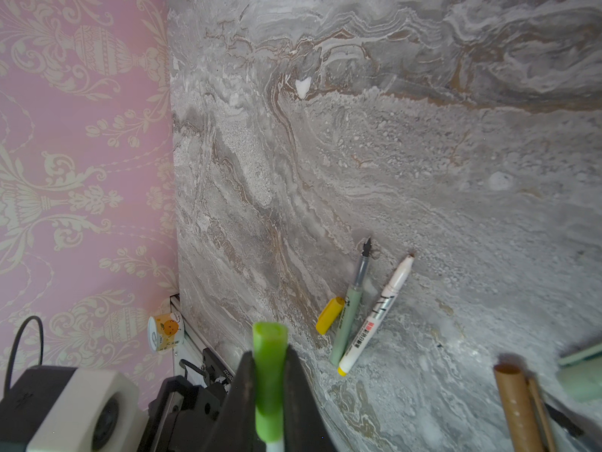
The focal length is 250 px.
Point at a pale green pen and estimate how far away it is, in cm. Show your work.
Position in the image: (354, 294)
Endpoints: (333, 365), (370, 238)
Span in the image = √((370 − 333)² + (365 − 238)²) = 132 px
Physical span ≈ 12.3 cm
Distance = focal length × physical span / span in the image = 250 × 12.3 / 132 = 23.3 cm
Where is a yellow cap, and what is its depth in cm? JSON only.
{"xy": [331, 309], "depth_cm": 23.7}
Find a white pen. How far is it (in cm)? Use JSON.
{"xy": [384, 303], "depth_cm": 19.6}
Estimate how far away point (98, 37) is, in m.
0.496
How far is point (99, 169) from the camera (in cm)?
53.0
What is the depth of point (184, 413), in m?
0.159
